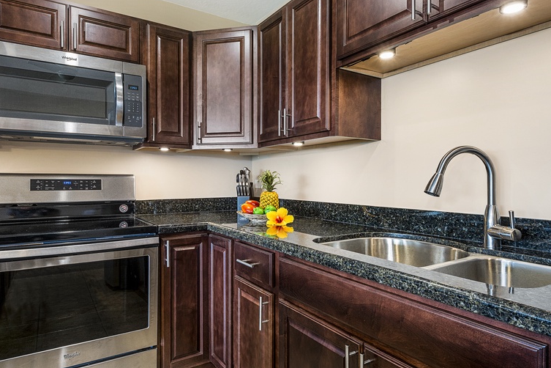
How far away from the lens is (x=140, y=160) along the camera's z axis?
2487 millimetres

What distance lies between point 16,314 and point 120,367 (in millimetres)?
594

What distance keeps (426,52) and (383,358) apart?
130 centimetres

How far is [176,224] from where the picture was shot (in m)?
1.99

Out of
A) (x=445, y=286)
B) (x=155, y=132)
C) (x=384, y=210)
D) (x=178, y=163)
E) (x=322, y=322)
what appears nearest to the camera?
(x=445, y=286)

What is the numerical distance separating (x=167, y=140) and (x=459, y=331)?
2.01 metres

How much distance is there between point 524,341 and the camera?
0.71m

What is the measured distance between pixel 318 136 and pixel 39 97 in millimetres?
1609

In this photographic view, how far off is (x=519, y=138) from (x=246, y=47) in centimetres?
173

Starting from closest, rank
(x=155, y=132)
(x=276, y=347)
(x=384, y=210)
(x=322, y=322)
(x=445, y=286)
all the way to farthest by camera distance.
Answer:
(x=445, y=286), (x=322, y=322), (x=276, y=347), (x=384, y=210), (x=155, y=132)

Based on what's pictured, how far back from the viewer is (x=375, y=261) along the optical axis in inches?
43.2

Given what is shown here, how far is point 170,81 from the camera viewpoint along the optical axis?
2302 millimetres

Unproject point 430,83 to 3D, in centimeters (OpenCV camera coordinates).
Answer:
(76, -49, 164)

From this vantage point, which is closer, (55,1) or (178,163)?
(55,1)

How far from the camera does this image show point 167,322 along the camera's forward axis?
6.49ft

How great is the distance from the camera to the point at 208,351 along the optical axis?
2.11m

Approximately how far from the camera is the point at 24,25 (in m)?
1.85

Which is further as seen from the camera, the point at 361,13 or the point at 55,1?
the point at 55,1

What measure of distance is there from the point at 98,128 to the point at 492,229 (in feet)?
6.94

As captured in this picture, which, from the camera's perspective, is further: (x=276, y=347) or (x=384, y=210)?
(x=384, y=210)

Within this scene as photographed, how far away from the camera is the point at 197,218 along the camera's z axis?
2300mm

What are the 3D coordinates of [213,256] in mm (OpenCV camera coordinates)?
(-387, 445, 2055)

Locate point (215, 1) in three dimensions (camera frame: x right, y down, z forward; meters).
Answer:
(-0.48, -1.46, 2.61)
